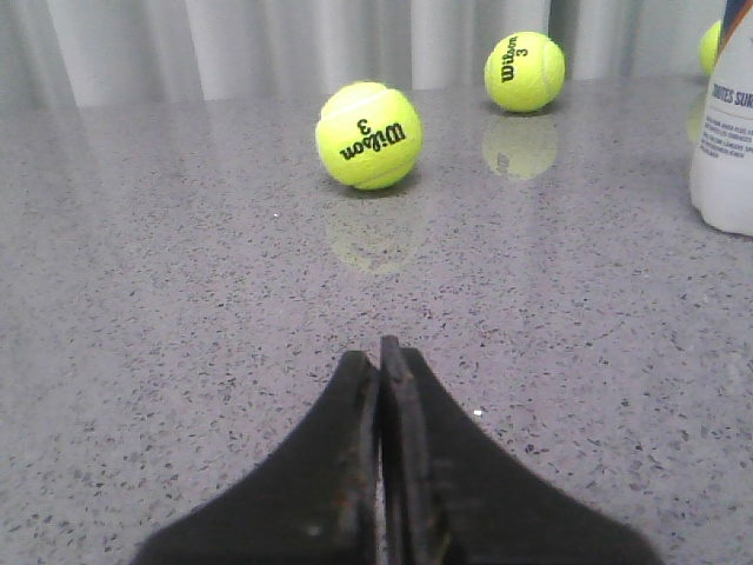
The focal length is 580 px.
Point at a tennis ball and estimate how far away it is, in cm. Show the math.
Pixel: (370, 132)
Opposite edges: (315, 135), (421, 135)
Size in pixels = 421 - 315 = 106 px
Physical size: about 6.6 cm
Depth = focal length * physical size / size in pixels = 580 * 6.6 / 106 = 36.1 cm
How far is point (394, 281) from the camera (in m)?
0.28
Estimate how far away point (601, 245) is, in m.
0.30
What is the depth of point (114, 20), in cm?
61.2
